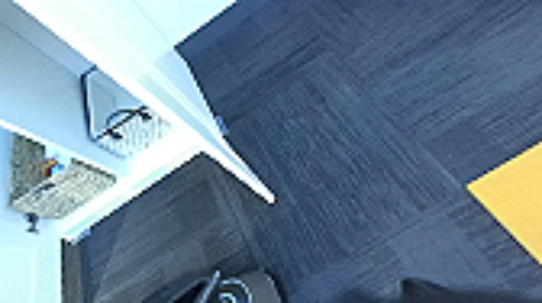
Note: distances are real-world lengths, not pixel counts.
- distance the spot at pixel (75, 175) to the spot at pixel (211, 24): 0.877 meters
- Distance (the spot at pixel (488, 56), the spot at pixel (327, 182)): 0.647 meters
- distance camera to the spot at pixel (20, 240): 0.999 meters
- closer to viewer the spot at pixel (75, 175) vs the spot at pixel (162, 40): The spot at pixel (75, 175)
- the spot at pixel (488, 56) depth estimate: 0.885 meters
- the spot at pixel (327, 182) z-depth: 0.909 meters
